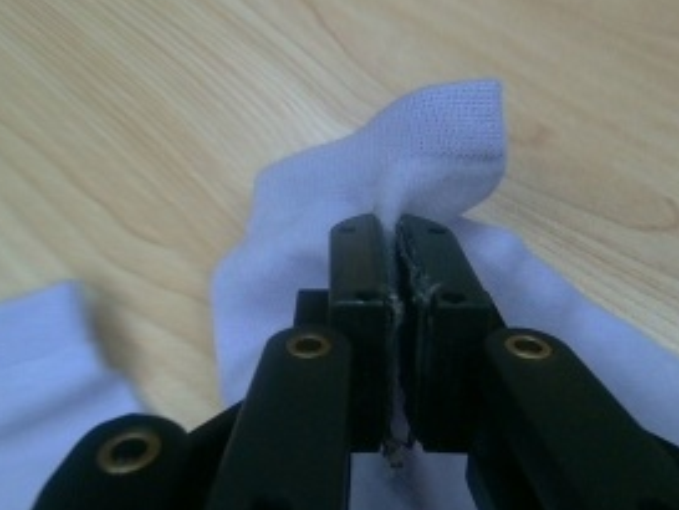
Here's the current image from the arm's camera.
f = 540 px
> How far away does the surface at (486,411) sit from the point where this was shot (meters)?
0.074 meters
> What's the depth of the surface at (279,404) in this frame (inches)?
2.4 inches
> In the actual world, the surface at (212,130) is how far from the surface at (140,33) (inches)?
2.0 inches
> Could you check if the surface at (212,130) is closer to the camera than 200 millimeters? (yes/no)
yes
